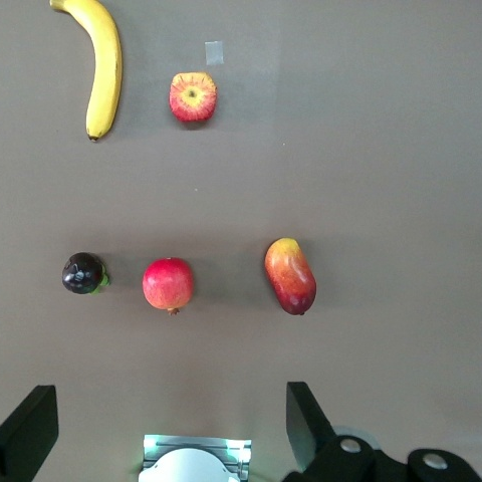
Question: Identify whether the red-yellow fruit near <290, 276> is left or right of the gripper in the image. Use a full sentence.
Answer: With respect to the fingers, the red-yellow fruit near <290, 276> is located on the right.

Question: lateral offset of the red fruit near <168, 280> from the end effector's fingertips. (in centimetres) Use a full sentence.
Answer: With respect to the gripper tips, the lateral displacement of the red fruit near <168, 280> is 3 cm left.

Question: Lining up with the apple near <192, 92> — what's the left/right and up/down move for the gripper? (in centimetres) Use a full sentence.
Answer: To aim the arm at the apple near <192, 92>, jog it 0 cm right and 23 cm up.

Question: In the direction the gripper is pointing, how far off is the red fruit near <168, 280>? (in centimetres) Use a full sentence.
Answer: The approach depth from the fingertips to the red fruit near <168, 280> is about 39 cm.

